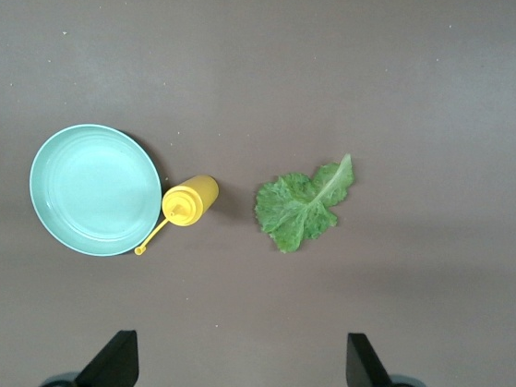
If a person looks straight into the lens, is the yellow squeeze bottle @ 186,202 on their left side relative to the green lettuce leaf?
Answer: No
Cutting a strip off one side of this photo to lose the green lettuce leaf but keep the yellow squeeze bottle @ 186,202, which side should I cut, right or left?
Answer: Right
